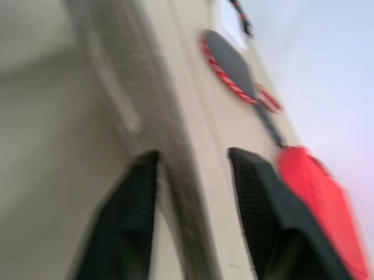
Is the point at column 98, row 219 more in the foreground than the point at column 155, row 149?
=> yes
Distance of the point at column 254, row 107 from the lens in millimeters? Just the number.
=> 453
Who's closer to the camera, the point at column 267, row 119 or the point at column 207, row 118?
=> point at column 207, row 118
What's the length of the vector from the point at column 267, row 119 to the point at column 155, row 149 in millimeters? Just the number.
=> 428
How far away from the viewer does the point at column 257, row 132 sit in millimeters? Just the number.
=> 398
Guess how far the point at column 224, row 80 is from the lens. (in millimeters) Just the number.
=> 387
